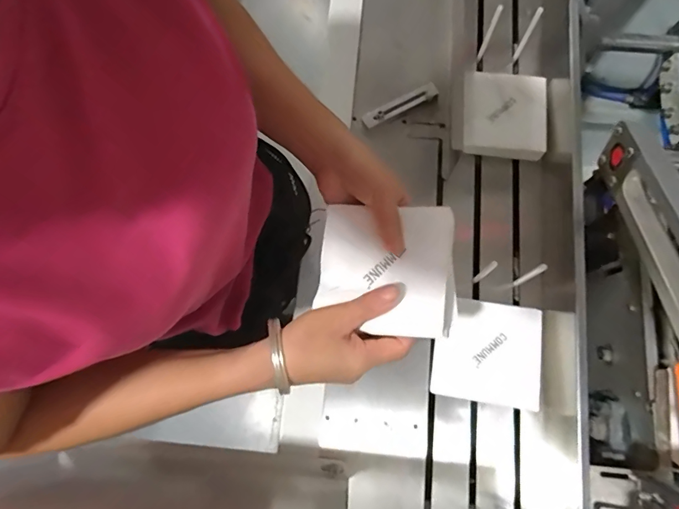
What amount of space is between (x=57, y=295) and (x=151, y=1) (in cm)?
15.5

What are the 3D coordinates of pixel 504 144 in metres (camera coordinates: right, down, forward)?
(0.214, -0.142, 0.575)

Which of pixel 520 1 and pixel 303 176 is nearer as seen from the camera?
pixel 303 176

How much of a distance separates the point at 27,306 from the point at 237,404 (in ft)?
1.16

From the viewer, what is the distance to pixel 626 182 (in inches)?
15.37

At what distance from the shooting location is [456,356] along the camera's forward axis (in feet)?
1.71

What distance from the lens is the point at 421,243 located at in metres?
0.41

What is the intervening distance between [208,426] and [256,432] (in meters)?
0.06

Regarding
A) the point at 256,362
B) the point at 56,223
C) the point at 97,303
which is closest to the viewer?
the point at 56,223

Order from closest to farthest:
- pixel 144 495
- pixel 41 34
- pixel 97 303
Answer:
pixel 41 34 → pixel 97 303 → pixel 144 495

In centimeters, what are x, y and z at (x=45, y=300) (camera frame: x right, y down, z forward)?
(-14.2, 2.2, 21.5)

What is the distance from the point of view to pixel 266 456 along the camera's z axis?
0.53m

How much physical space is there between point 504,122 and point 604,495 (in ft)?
1.53

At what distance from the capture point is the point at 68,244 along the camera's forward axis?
0.705ft

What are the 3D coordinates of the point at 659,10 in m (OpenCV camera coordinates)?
(0.530, -0.403, 0.734)

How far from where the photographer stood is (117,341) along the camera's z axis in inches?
10.10

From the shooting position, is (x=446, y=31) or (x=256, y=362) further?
(x=446, y=31)

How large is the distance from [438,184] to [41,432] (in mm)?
506

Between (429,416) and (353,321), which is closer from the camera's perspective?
(353,321)

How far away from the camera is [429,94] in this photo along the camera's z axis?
60.9 cm

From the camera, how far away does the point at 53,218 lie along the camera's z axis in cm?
20.5

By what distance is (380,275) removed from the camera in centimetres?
40.7

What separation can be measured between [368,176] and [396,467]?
34.0 centimetres
